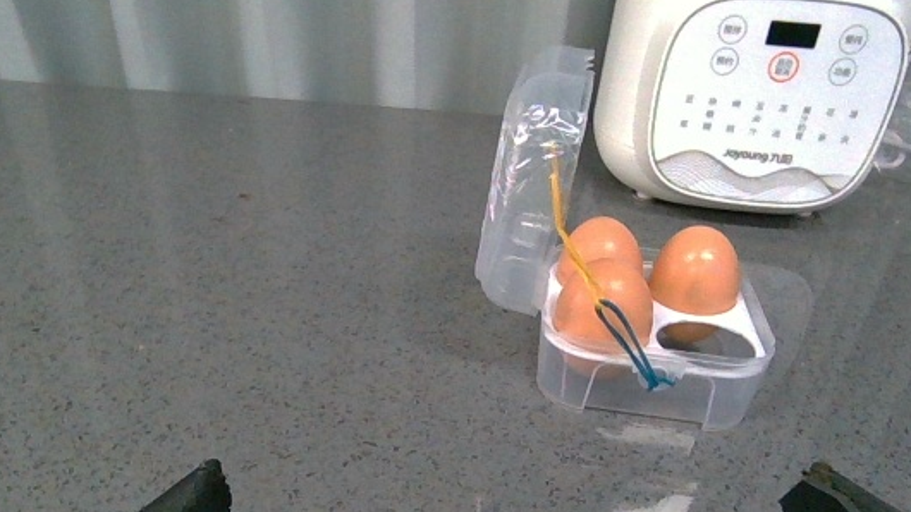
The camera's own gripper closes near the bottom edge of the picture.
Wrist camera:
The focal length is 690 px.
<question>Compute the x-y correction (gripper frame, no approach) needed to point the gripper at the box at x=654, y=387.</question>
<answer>79 mm to the right / 90 mm down</answer>
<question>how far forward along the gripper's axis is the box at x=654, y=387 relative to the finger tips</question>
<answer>163 mm</answer>
